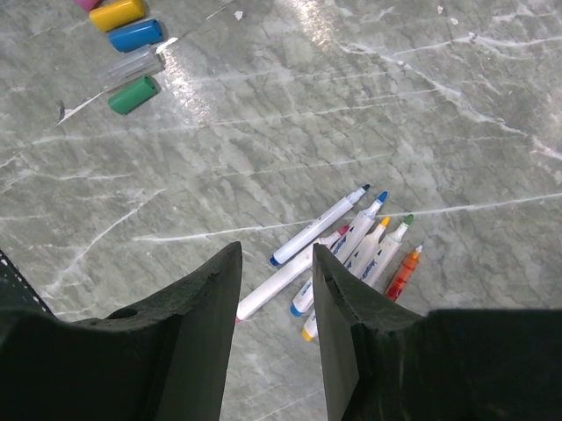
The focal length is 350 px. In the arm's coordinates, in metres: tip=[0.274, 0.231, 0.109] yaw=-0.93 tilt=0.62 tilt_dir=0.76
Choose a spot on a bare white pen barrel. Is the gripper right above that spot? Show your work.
Bare white pen barrel: pixel (295, 245)
Going straight down, the gripper lands at: (292, 199)
Gap right in the picture: about 0.002 m
Gap up in the picture: about -0.031 m
Picture right, in the arm's axes = (cos(yaw), sin(yaw)) = (cos(-0.93), sin(-0.93)) = (0.598, -0.802)
Picture up, in the arm's axes = (-sin(yaw), cos(yaw)) = (0.802, 0.598)
Move = gap right * picture right + gap up * picture up = 0.002 * (0.598, -0.802) + (-0.031) * (0.802, 0.598) = (-0.024, -0.020) m
Goal = tip + move = (0.274, 0.231) + (-0.024, -0.020) = (0.250, 0.211) m
Distance to move = sqrt((-0.024)^2 + (-0.020)^2) = 0.031 m
Lined up (within 0.02 m)? 0.031 >= 0.02, so no
